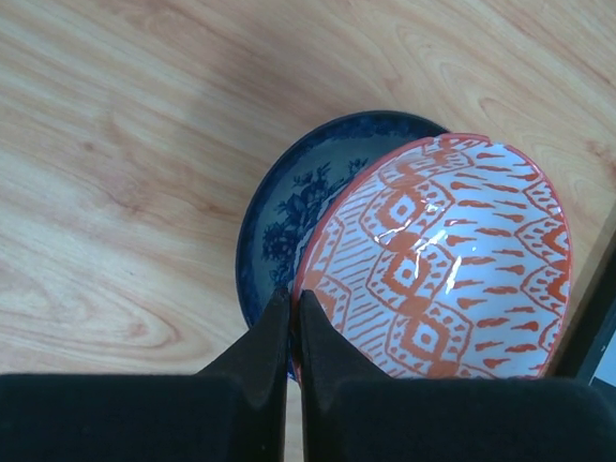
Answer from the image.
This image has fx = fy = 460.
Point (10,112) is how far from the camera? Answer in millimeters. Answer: 188 mm
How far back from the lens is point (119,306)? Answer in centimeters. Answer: 21.2 cm
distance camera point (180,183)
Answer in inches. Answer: 8.4 in
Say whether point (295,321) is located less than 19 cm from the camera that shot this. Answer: yes
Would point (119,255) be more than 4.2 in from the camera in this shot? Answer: yes
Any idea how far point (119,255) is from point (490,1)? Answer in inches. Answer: 9.1 in
